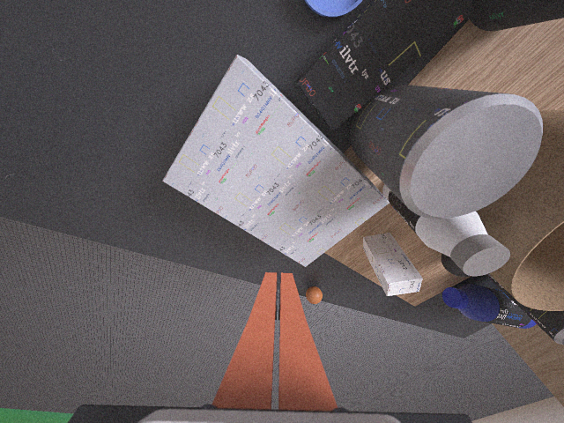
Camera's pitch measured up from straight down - 34°
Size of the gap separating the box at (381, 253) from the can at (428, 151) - 11 cm
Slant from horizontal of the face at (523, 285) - 88°
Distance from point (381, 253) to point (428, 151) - 18 cm
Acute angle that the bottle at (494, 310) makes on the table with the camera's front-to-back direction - 71°
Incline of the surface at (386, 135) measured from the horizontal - 90°
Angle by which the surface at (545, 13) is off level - 90°
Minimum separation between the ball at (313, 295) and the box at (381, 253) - 10 cm
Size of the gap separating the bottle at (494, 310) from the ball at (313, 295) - 20 cm
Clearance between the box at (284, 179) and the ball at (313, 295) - 11 cm
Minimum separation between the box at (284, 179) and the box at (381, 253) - 7 cm
